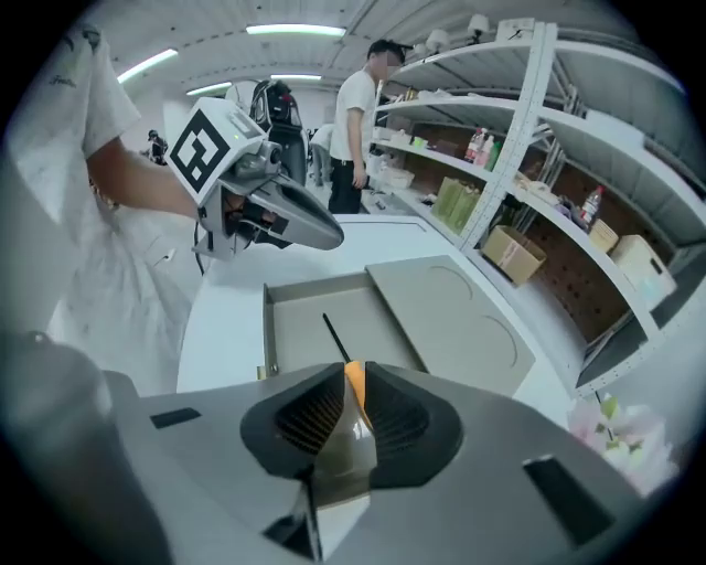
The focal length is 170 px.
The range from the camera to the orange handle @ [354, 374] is 15.8 centimetres.
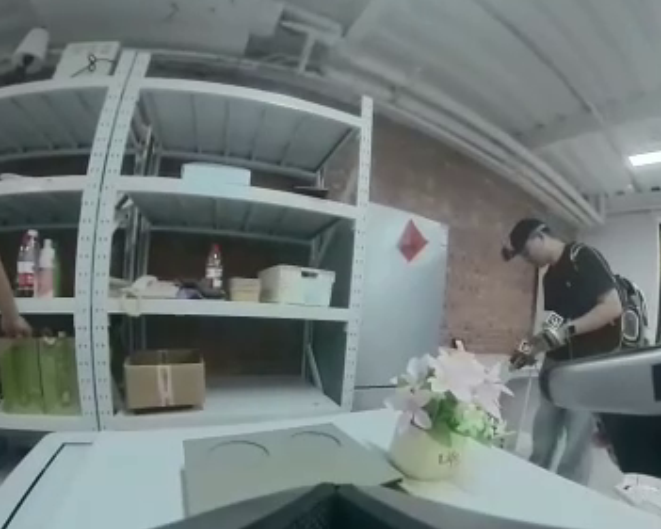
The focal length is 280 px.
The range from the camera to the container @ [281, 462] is 28.2 centimetres.
